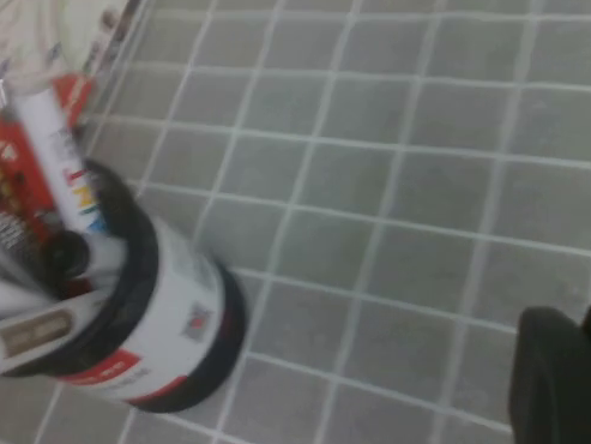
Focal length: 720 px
Please report the distance between the lens and the surface at (440, 433). In cm, please. Roughly is fine. Number only.
29

Is the surface at (499, 99) more remote from the camera than the surface at (164, 257)? Reply YES or NO.
YES.

Estimate, in the real 3D scene, the distance from the surface at (101, 177) to the surface at (440, 433). In cm, please. Roughly is fine. Number only.
17

is the surface at (71, 412) nearer to camera compared to the surface at (101, 177)
Reply YES or NO.
NO.

I'd like the distance from the camera to the surface at (354, 193). In cm, please. Roughly is fine. Number only.
35

